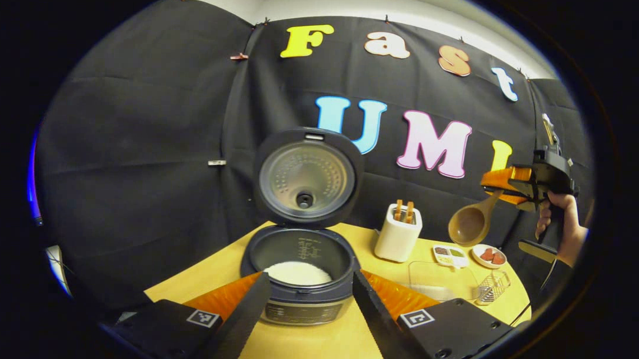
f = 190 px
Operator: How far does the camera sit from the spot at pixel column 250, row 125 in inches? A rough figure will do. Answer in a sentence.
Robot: The z-distance from the camera to the spot at pixel column 250, row 125 is 37 inches.
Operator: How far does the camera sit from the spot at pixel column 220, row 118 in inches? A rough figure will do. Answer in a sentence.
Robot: The z-distance from the camera to the spot at pixel column 220, row 118 is 34 inches.
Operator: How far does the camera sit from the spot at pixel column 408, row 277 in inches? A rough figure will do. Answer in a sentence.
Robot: The z-distance from the camera to the spot at pixel column 408, row 277 is 18 inches.
